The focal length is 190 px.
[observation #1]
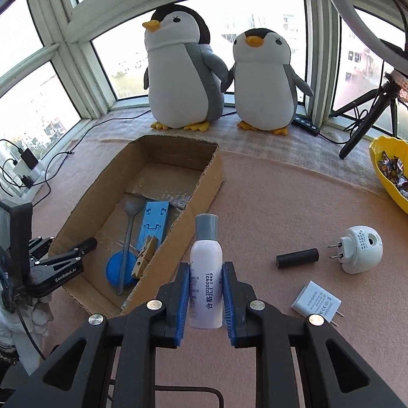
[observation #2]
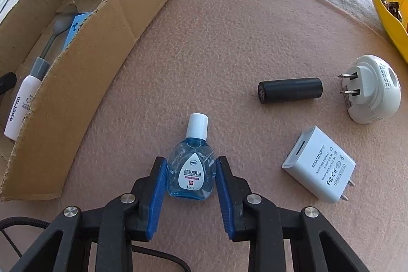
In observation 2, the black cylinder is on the right.
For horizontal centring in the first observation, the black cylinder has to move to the left.
